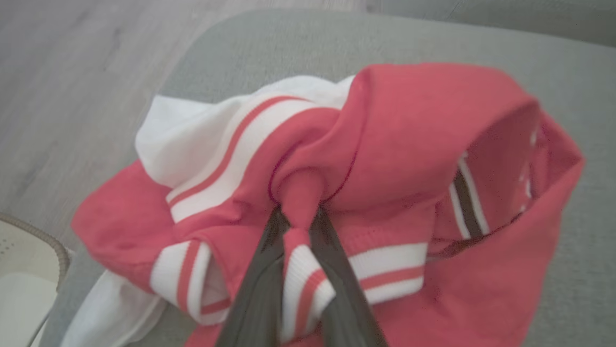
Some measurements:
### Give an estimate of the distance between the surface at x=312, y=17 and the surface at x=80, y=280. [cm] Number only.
25.0

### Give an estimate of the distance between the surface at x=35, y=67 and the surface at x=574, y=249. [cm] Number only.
116.7

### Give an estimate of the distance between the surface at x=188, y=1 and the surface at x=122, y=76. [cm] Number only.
35.9

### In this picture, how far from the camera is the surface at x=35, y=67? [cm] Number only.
71.0

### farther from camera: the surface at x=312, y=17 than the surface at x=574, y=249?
Yes.

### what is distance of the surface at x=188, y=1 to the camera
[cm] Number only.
85.2

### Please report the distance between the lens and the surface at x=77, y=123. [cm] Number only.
62.4

